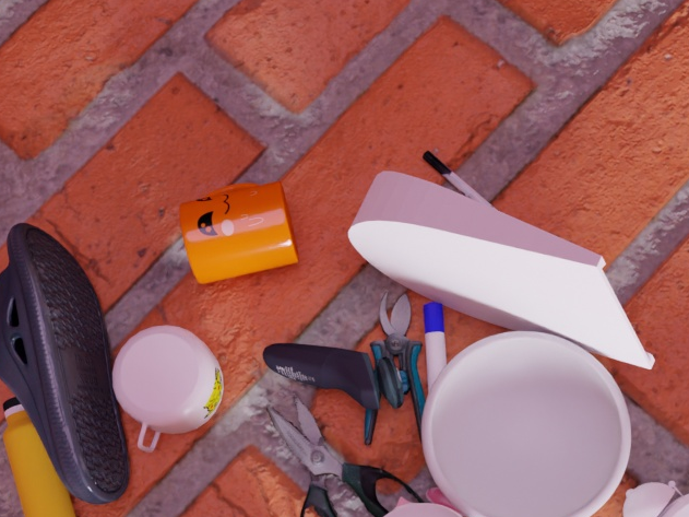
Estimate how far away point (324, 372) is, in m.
0.889
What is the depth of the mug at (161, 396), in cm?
91.8
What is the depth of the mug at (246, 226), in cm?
95.2
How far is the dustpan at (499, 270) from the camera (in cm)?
84.5
